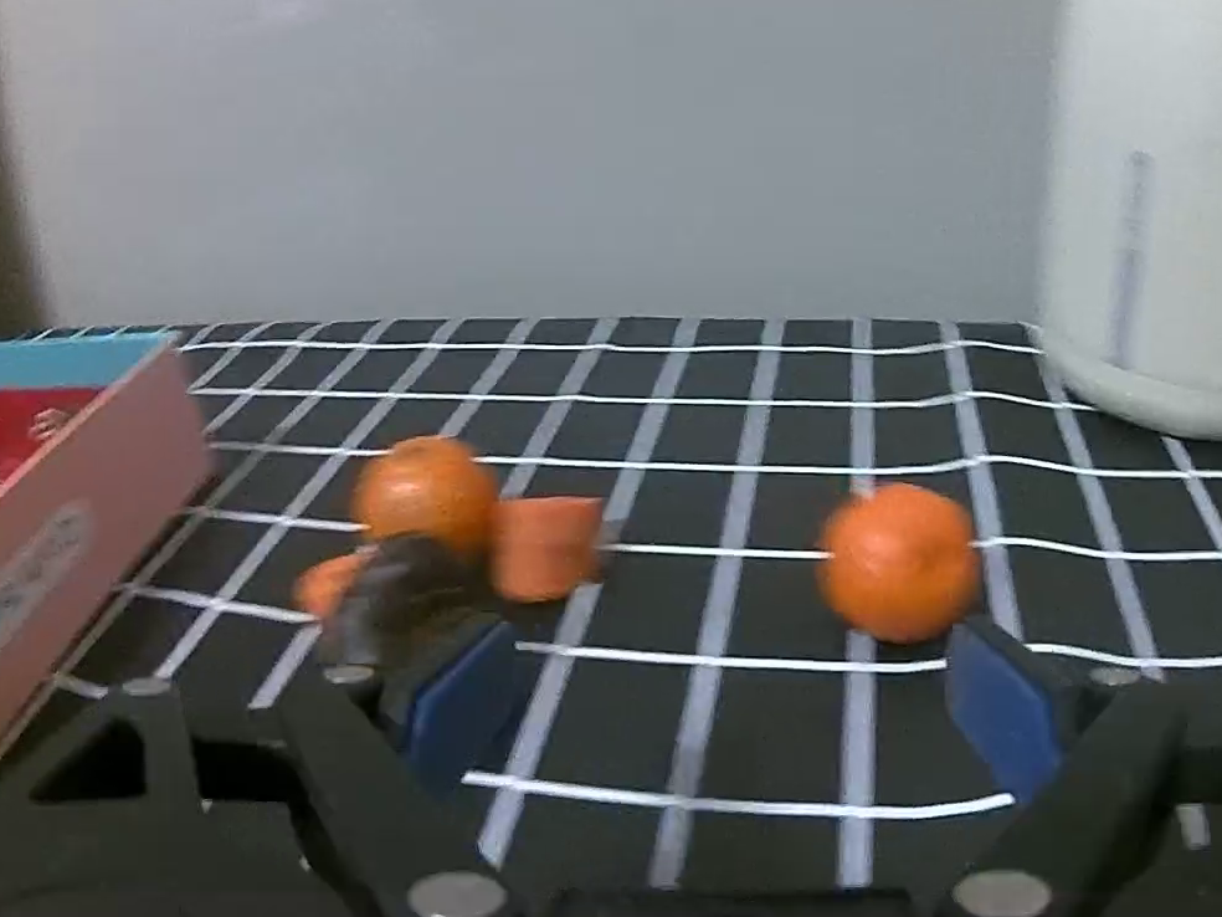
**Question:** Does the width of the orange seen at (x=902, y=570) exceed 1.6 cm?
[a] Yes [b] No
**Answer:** [a] Yes

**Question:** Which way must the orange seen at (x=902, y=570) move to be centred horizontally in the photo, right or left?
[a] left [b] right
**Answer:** [a] left

